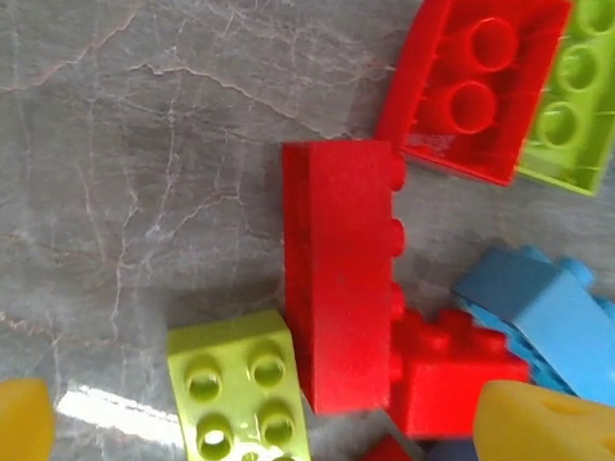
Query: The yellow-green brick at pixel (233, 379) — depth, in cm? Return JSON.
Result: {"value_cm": 13}
